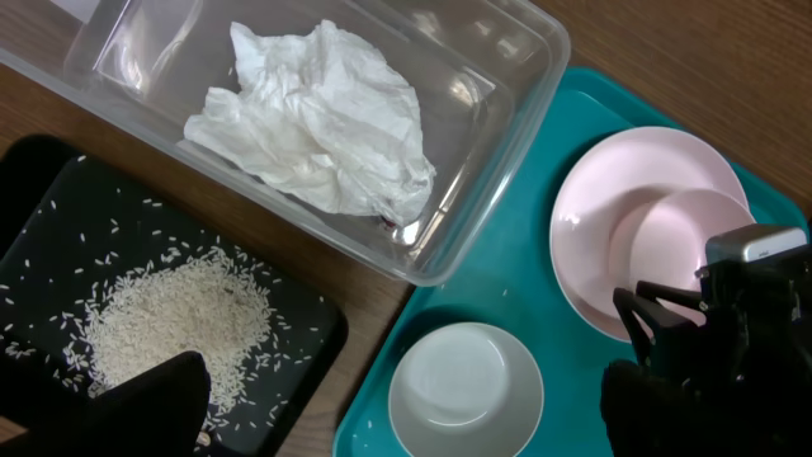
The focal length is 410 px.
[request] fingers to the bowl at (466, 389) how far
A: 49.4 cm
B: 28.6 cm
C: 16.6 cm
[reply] B
